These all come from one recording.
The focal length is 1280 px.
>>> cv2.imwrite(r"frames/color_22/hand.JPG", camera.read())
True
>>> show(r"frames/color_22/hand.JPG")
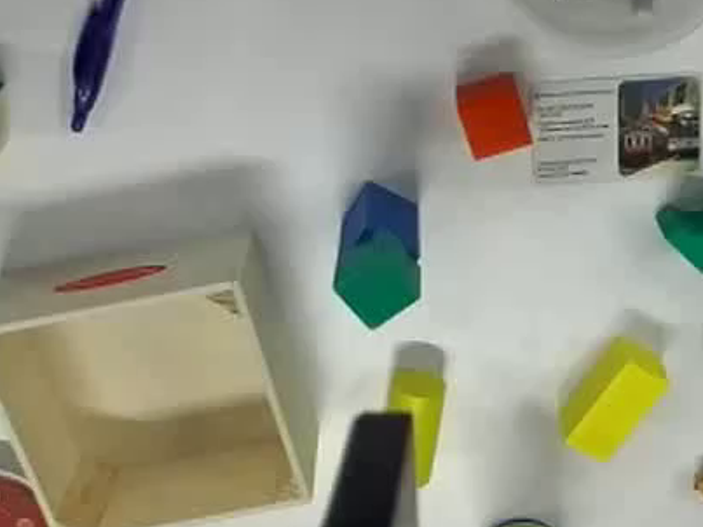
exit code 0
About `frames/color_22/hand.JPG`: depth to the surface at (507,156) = 0.64 meters.
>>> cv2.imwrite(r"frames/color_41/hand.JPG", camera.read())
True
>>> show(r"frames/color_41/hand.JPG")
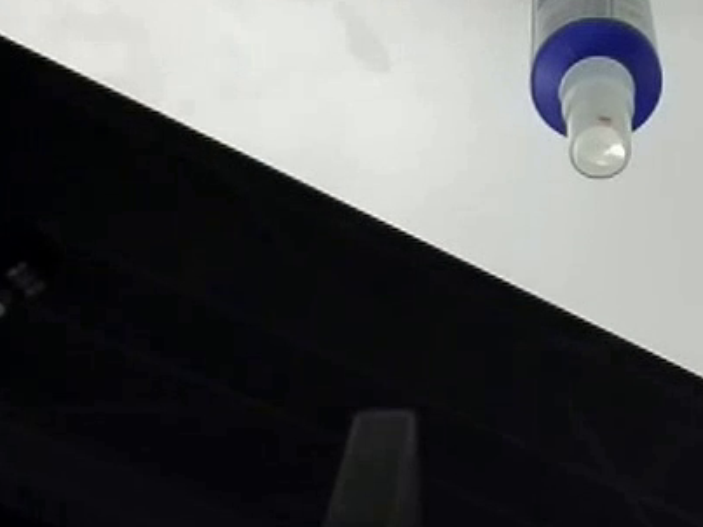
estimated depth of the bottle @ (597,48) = 0.46 meters.
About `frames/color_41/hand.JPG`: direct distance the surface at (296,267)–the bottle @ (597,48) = 1.13 meters.
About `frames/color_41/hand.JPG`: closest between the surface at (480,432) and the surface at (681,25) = The surface at (681,25).
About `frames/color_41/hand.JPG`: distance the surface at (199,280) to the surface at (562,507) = 0.59 meters.
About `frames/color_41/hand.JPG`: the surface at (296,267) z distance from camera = 1.58 meters.
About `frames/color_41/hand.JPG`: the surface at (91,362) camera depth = 1.69 meters.
